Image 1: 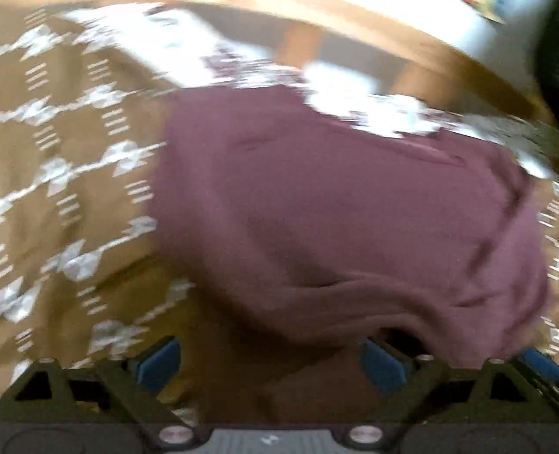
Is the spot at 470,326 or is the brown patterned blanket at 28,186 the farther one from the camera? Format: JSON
{"value": "spot at 470,326"}
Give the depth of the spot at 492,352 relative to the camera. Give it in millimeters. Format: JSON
{"value_mm": 250}
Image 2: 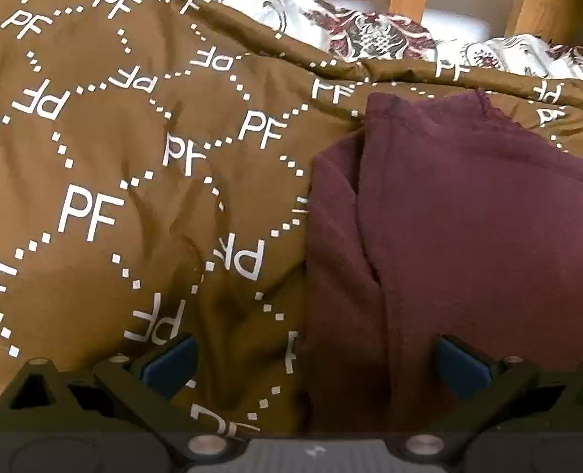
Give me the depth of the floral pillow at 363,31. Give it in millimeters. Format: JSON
{"value_mm": 350}
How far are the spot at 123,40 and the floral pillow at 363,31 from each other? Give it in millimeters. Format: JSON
{"value_mm": 248}
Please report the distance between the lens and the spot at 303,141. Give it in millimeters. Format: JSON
{"value_mm": 261}
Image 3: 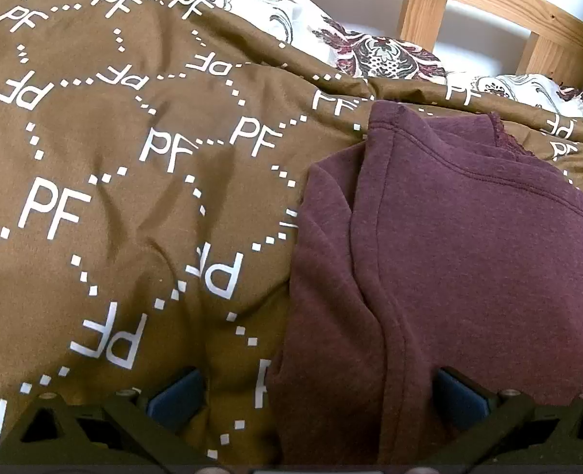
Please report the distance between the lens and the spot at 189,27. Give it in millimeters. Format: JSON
{"value_mm": 245}
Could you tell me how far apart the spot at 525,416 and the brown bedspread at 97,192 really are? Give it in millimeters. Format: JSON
{"value_mm": 190}
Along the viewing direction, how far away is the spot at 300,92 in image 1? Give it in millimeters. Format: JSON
{"value_mm": 385}
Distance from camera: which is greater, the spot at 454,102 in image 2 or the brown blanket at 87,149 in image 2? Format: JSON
{"value": "spot at 454,102 in image 2"}
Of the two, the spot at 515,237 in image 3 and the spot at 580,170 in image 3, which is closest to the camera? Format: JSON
{"value": "spot at 515,237 in image 3"}
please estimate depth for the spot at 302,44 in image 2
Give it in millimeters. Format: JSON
{"value_mm": 286}
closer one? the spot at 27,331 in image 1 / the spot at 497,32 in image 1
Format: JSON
{"value": "spot at 27,331 in image 1"}
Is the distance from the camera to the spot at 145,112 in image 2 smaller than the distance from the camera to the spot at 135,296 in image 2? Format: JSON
{"value": false}
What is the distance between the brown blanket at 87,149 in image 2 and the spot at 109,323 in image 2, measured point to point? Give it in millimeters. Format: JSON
{"value_mm": 97}
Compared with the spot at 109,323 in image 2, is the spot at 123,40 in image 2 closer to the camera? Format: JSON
{"value": false}
